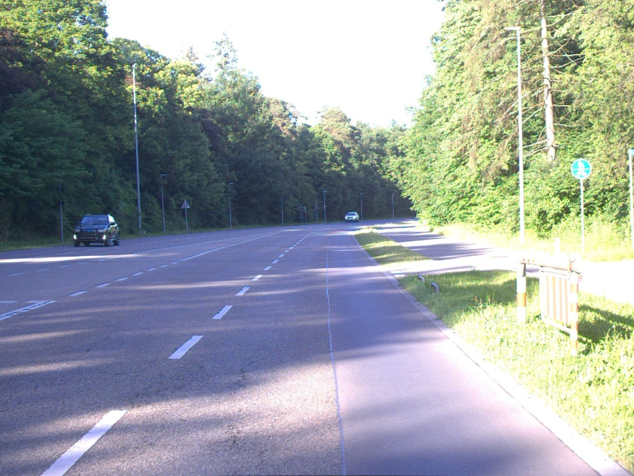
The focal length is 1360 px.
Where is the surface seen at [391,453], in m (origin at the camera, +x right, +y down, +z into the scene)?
(0.50, 1.43, 9.06)

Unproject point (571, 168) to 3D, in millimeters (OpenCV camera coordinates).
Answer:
(9600, -2605, 51201)

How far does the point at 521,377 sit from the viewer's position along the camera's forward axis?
43.4 ft

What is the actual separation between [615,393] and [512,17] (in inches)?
2164

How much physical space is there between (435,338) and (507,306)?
4236mm

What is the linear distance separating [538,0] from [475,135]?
6847mm

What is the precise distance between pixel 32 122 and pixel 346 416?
66.8 metres

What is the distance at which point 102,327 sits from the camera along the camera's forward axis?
1917cm

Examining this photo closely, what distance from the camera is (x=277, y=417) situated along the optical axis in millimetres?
10608

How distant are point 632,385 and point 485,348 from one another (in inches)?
154

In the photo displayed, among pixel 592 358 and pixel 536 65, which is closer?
pixel 592 358

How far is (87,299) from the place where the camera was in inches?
994

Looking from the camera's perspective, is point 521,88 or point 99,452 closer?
point 99,452

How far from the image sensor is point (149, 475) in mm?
8155

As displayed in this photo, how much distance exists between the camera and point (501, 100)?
63.4 metres

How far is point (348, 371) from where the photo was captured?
13.9 metres

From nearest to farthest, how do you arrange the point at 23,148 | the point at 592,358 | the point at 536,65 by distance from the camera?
the point at 592,358
the point at 536,65
the point at 23,148

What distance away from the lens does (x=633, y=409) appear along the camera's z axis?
1058 cm

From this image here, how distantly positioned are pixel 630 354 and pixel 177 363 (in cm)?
493

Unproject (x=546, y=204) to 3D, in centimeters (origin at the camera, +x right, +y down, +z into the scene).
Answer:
(943, -138, 5569)

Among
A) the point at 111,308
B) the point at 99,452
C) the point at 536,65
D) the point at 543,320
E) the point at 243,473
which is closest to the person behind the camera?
the point at 243,473

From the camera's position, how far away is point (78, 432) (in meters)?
9.77

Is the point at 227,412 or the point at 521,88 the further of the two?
the point at 521,88
